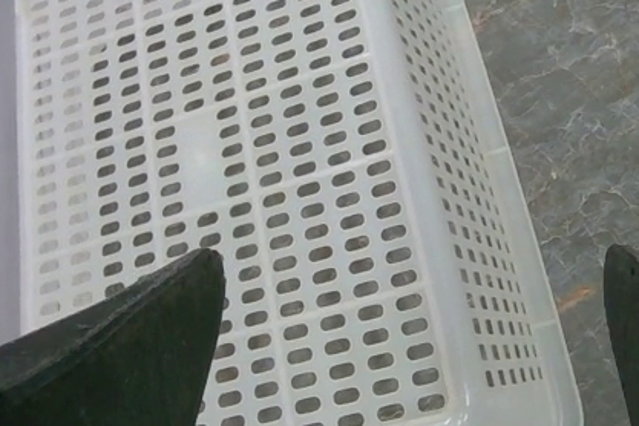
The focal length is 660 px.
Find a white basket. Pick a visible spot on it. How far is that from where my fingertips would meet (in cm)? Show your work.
Where the fingertips would meet: pixel (409, 259), depth: about 14.9 cm
White basket: pixel (261, 121), depth: about 29.4 cm
Forward = object depth - fingertip depth = 29.4 - 14.9 = 14.5 cm
Right of the fingertips: about -6.8 cm
Down from the fingertips: about -4.3 cm
Straight-line distance = sqrt(forward^2 + right^2 + down^2) = sqrt(14.5^2 + (-6.8)^2 + (-4.3)^2) = 16.6 cm
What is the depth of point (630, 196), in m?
0.35
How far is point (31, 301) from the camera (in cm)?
29.1
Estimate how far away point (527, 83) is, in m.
0.38
